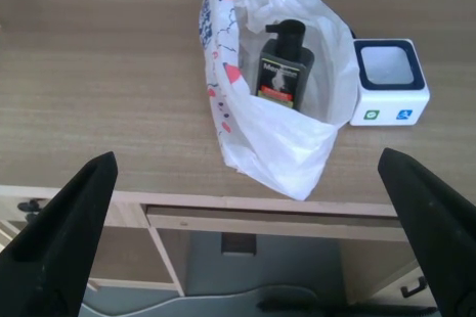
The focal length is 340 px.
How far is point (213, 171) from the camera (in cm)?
42.0
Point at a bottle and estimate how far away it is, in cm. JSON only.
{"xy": [287, 58], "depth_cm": 38.8}
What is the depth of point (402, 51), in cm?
45.0
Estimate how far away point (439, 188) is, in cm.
9.8
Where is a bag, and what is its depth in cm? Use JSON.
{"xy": [274, 139], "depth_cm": 33.4}
